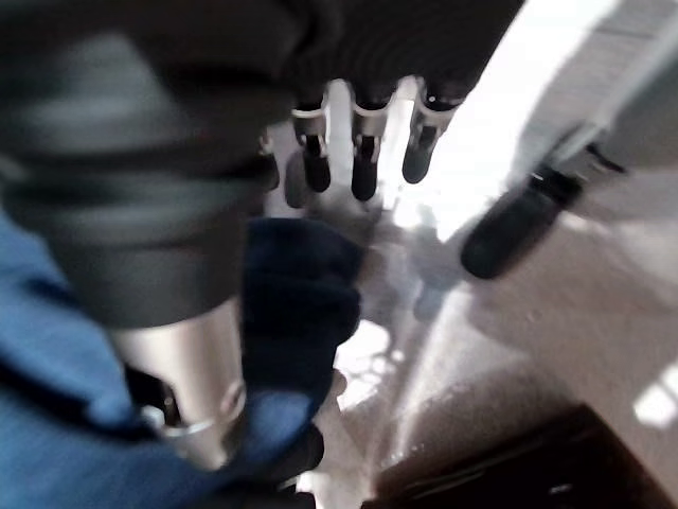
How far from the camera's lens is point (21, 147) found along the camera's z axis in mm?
45

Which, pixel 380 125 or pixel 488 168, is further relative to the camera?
pixel 488 168

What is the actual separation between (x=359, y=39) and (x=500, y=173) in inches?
17.16

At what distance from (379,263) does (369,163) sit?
0.931 feet

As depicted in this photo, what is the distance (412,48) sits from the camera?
0.228ft

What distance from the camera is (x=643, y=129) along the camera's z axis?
0.681ft

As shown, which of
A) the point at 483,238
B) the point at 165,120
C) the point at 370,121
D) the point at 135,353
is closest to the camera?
the point at 165,120

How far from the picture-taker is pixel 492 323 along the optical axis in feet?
1.44

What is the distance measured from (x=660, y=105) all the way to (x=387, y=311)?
338 millimetres

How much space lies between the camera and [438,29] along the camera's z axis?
66mm

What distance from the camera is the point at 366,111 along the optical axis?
15.3cm

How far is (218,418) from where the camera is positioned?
3.34 inches

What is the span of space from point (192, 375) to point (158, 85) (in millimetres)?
58

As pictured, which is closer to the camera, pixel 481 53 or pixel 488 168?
pixel 481 53

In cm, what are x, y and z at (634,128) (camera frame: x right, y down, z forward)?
(19.9, -9.0, 21.2)

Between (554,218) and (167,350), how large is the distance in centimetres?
44.4

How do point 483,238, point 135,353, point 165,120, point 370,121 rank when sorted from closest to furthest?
1. point 165,120
2. point 135,353
3. point 370,121
4. point 483,238

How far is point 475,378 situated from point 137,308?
1.536 feet

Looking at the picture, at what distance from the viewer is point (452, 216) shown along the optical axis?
44.8cm

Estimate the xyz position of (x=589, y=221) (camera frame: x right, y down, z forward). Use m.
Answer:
(0.322, -0.060, 0.405)

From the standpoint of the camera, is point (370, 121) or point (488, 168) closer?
point (370, 121)

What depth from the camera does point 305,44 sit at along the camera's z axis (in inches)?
2.42

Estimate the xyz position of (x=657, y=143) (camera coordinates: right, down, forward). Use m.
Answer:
(0.213, -0.081, 0.211)
